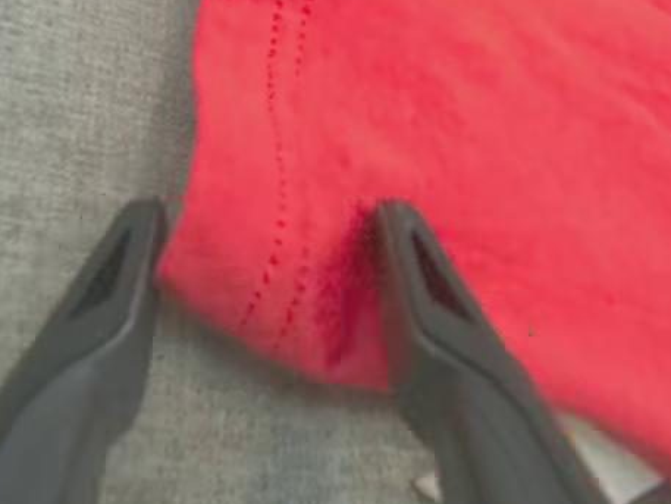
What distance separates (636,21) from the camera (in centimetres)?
15.8

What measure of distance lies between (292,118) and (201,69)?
0.054ft

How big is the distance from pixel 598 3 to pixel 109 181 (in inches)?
4.33

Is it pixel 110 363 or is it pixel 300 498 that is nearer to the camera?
pixel 110 363

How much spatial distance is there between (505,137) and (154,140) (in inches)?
2.50

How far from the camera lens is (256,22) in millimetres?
119

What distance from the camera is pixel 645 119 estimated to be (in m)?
0.153

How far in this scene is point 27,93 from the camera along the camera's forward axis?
105mm

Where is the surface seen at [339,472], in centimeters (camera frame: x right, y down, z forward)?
(0.0, 3.4, 11.4)

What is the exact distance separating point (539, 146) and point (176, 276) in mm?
74

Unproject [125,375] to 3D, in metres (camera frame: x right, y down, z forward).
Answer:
(-0.024, 0.014, 0.080)

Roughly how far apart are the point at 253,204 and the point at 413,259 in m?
0.024

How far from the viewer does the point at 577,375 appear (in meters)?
0.125

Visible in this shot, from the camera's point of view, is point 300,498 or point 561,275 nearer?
point 300,498

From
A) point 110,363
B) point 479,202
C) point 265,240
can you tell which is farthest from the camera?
point 479,202

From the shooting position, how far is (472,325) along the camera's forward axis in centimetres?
8.9

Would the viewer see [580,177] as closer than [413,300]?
No

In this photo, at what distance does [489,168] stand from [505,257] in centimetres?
1.6

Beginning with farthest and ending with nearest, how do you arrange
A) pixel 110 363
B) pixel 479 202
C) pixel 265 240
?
pixel 479 202 > pixel 265 240 > pixel 110 363

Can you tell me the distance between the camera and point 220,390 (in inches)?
4.25

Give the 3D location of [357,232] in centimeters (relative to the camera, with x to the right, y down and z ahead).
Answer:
(0.3, -0.3, 11.3)

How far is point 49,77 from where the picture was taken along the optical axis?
0.108m

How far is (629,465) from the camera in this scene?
0.132 meters
